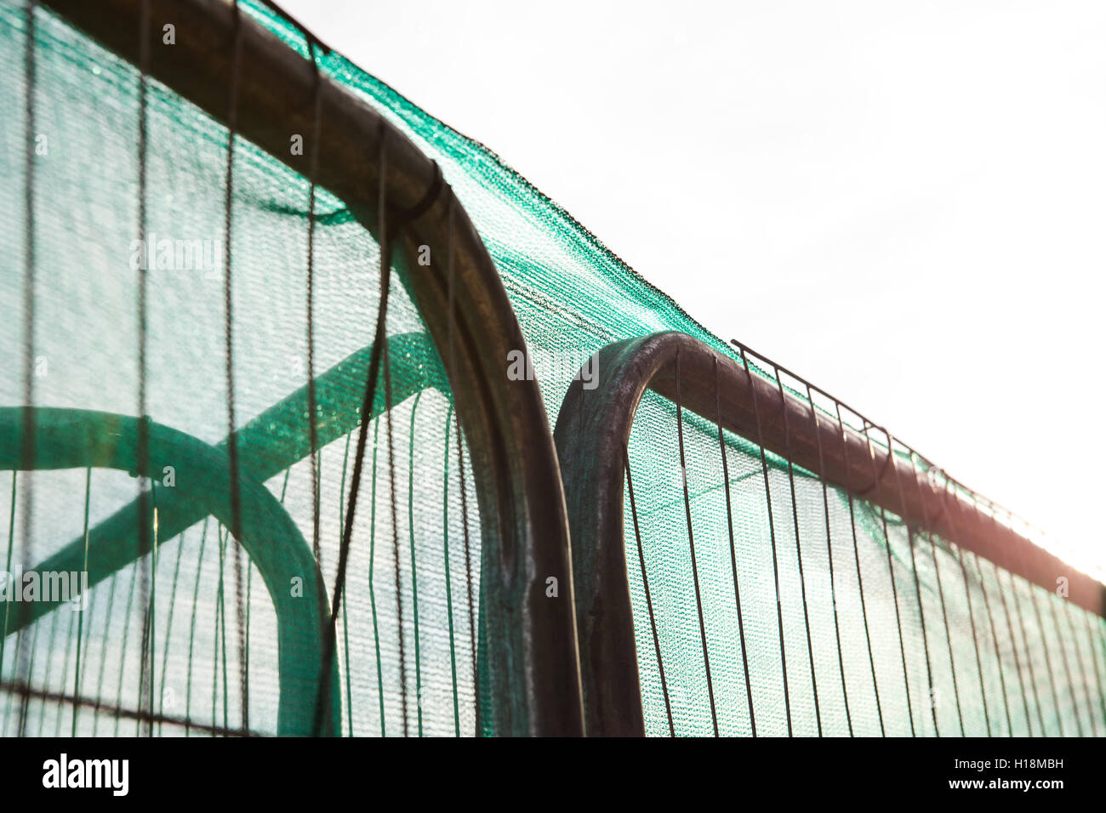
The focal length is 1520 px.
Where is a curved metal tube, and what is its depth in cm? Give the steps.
Location: (260, 449)
Endpoints: (8, 625), (432, 346)
Apparent size = √((432 - 8)² + (625 - 346)²) = 508 px
Actual size ≈ 35.0 cm
Depth = focal length × actual size / apparent size = 1520 × 35.0 / 508 = 104.7 cm
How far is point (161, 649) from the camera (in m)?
0.940
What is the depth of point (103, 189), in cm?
96.0
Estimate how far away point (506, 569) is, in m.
1.089
